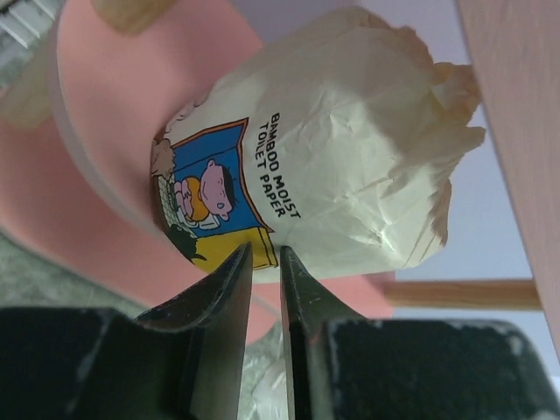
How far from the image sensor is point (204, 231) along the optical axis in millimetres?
159

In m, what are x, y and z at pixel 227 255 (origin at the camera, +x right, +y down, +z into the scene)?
(-0.023, 0.020, 0.158)

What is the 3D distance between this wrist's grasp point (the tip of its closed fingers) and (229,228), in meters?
0.02

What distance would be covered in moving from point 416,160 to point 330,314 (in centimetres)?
7.1

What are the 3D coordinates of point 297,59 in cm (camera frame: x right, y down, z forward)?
(0.7, -6.1, 13.7)

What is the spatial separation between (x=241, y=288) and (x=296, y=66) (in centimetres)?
8.9

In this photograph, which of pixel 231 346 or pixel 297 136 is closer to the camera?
pixel 231 346

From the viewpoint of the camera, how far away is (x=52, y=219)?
28.6 cm

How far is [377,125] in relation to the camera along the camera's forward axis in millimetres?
121

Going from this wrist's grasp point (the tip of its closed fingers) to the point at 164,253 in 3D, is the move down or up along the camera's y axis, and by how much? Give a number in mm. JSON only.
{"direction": "down", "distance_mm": 26}

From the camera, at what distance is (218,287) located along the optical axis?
9.5cm

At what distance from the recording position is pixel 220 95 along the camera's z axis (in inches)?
6.13

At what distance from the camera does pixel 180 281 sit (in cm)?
37.5

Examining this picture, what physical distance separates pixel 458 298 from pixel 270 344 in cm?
28.1

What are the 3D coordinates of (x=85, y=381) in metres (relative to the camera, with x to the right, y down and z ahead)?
(-0.019, 0.016, 0.032)

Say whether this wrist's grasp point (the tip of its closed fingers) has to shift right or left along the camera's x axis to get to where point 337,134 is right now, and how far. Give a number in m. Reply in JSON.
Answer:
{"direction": "right", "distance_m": 0.027}

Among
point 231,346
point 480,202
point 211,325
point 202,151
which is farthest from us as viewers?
point 480,202

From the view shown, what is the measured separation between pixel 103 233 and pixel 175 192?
194 millimetres

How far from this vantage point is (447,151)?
11.7 centimetres

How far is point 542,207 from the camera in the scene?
0.298ft

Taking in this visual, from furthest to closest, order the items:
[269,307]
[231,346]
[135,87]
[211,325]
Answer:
[269,307]
[135,87]
[231,346]
[211,325]

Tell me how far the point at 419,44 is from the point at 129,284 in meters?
0.32

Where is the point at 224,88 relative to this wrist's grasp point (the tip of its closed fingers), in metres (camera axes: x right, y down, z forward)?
(-0.019, -0.074, 0.006)

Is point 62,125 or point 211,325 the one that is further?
point 62,125

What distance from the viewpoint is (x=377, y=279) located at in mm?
374

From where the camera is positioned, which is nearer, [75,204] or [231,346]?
[231,346]

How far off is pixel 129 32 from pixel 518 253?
0.58 metres
